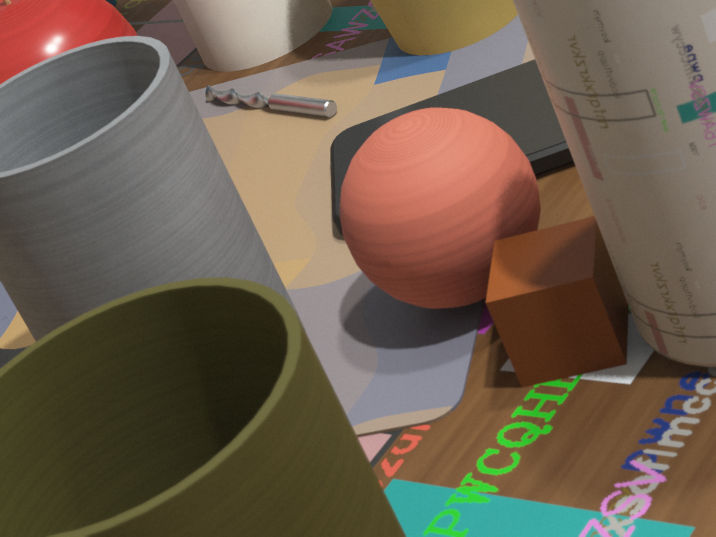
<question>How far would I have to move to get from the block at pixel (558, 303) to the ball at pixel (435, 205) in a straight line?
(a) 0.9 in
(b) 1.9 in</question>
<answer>(b) 1.9 in</answer>
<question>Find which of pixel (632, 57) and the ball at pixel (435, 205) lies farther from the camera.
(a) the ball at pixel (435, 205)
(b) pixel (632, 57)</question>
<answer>(a) the ball at pixel (435, 205)</answer>
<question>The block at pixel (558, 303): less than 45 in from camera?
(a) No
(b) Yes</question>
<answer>(b) Yes</answer>
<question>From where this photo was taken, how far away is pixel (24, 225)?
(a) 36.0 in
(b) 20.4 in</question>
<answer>(b) 20.4 in</answer>
